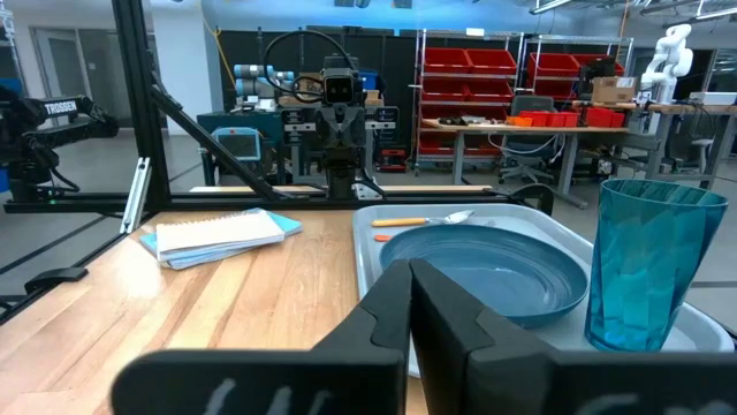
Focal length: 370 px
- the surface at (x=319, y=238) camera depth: 2.0 feet.
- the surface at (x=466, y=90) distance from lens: 12.7 feet.
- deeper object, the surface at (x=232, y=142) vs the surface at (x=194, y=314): The surface at (x=232, y=142).
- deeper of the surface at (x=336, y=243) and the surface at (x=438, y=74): The surface at (x=438, y=74).
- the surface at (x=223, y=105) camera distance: 12.9 feet.
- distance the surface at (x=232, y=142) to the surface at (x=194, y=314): 7.1 feet.
